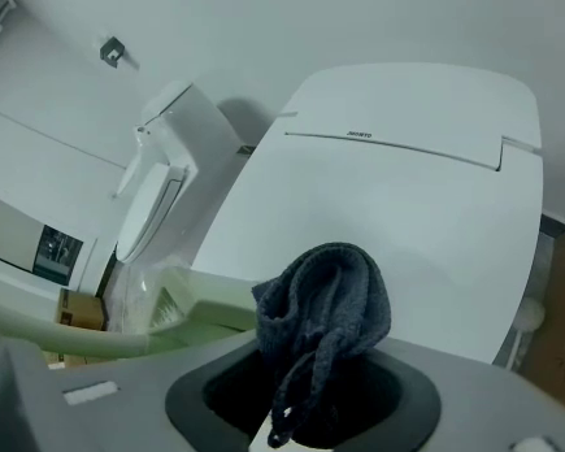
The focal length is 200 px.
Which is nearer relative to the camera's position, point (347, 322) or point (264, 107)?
point (347, 322)

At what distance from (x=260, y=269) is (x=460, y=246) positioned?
0.21 metres

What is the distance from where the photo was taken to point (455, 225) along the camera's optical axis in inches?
5.29

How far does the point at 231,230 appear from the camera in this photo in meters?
0.29

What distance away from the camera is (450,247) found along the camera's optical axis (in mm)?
132

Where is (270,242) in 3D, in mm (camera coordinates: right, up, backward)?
(-15, -20, -244)

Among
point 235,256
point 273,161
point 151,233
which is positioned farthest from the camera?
point 151,233

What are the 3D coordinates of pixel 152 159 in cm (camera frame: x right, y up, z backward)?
(-102.1, 52.0, -137.5)

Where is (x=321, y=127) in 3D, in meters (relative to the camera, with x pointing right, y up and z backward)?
(0.056, 0.148, -0.272)

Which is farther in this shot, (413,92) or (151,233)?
(151,233)

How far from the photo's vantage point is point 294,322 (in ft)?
0.26

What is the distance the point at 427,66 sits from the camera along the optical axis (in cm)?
20.3

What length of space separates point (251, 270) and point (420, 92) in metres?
0.33

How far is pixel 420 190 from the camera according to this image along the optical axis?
0.16m

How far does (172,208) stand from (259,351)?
742mm

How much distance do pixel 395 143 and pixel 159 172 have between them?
0.85m

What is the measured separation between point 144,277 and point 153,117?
132.4 centimetres

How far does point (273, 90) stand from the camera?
630mm

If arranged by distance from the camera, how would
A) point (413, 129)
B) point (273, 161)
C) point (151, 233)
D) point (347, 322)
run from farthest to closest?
point (151, 233) > point (273, 161) > point (413, 129) > point (347, 322)

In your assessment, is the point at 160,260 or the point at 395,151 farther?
the point at 160,260

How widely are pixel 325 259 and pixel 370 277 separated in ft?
0.08

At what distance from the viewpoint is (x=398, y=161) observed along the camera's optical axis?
0.19 m

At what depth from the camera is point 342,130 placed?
0.815 ft
